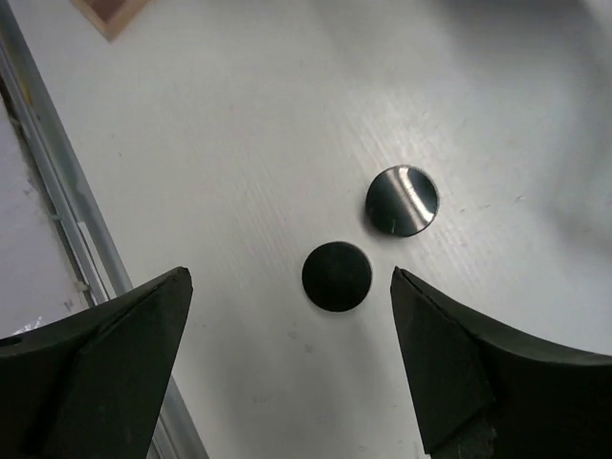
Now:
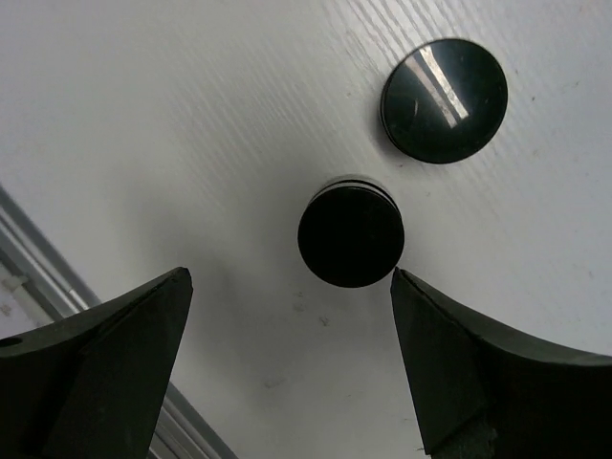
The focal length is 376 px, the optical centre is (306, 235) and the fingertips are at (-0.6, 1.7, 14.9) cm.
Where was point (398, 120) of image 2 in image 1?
[375, 206]
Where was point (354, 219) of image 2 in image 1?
[340, 262]
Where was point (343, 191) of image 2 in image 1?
[335, 244]
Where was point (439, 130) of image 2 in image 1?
[399, 214]
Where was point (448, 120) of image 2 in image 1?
[405, 209]
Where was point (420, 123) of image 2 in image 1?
[389, 208]
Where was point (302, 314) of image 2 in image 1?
[295, 341]
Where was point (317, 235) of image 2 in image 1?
[316, 270]
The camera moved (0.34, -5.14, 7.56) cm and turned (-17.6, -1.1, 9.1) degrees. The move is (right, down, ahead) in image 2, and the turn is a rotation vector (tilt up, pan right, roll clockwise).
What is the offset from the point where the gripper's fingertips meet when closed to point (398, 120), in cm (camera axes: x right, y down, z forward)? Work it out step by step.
Match in image 1: (375, 206)
Lens distortion: small
With the camera's turn undone = (375, 206) rotated by (17.6, 1.1, -9.1) degrees = (373, 71)
Disparity in y = 71 - 120 = -49 px
Pixels from centre = 71 - 235 = -164 px
Depth = (focal length · move down - pixels from centre · move ahead) / disparity = (376 · (-5.14) - (-164) · 7.56) / (-49) = (-1932.64 - (-1239.84)) / (-49) = -692.8 / (-49) = 14.1 cm
Right of the camera = (x - centre x) · depth / focal length = (398 - 306) · 14.1 / 376 = 3.5 cm
Down from the camera = (y - centre y) · depth / focal length = (120 - 235) · 14.1 / 376 = -4.3 cm
Offset = (right, down, depth) - fingertips = (3.5, -4.3, 14.1) - (-0.6, 1.7, 14.9) = (4.1, -6.0, -0.8) cm
Between the fingers? no
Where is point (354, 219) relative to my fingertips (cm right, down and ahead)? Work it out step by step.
Match in image 1: (340, 262)
Lens distortion: small
With the camera's turn undone = (340, 262) rotated by (17.6, 1.1, -9.1) degrees = (343, 139)
Disparity in y = 139 - 219 = -80 px
Pixels from centre = 139 - 235 = -96 px
Depth = (focal length · move down - pixels from centre · move ahead) / disparity = (376 · (-5.14) - (-96) · 7.56) / (-80) = (-1932.64 - (-725.76)) / (-80) = -1206.88 / (-80) = 15.1 cm
Right of the camera = (x - centre x) · depth / focal length = (354 - 306) · 15.1 / 376 = 1.9 cm
Down from the camera = (y - centre y) · depth / focal length = (219 - 235) · 15.1 / 376 = -0.6 cm
Offset = (right, down, depth) - fingertips = (1.9, -0.6, 15.1) - (-0.6, 1.7, 14.9) = (2.5, -2.3, 0.2) cm
Between the fingers? no
